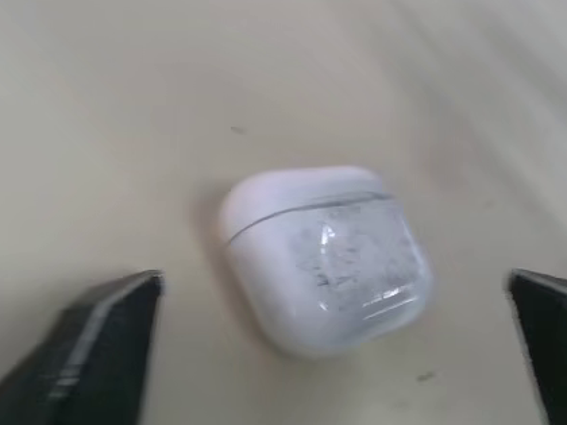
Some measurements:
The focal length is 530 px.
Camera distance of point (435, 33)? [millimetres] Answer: 254 millimetres
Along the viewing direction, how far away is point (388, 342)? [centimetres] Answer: 12.9 centimetres
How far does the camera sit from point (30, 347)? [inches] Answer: 3.3 inches
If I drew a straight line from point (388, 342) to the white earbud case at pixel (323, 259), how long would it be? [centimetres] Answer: 3.2 centimetres
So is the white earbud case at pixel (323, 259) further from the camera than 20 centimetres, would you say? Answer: No
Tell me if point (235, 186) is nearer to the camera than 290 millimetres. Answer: Yes
